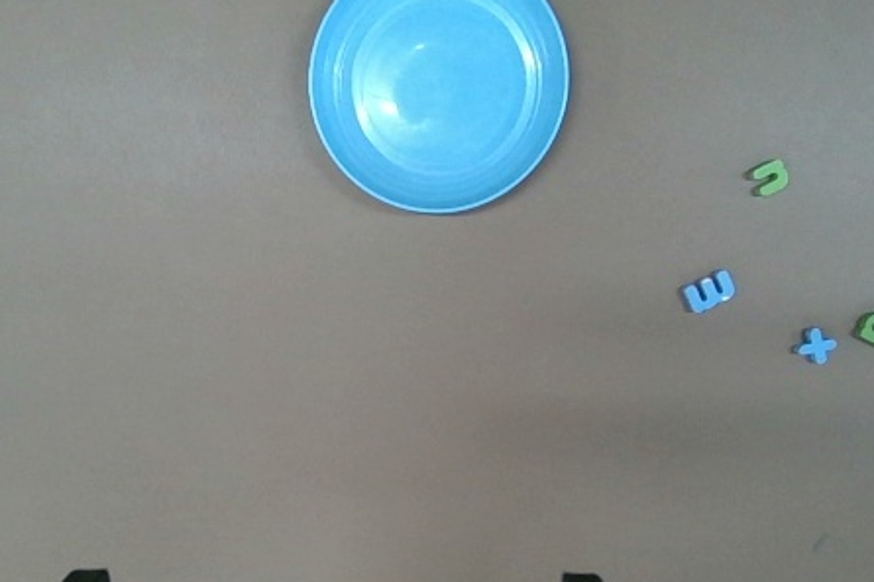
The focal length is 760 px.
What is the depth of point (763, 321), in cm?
62.2
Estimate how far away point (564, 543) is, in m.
0.661
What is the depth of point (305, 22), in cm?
60.3
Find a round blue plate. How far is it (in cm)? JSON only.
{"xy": [440, 79], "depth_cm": 59.8}
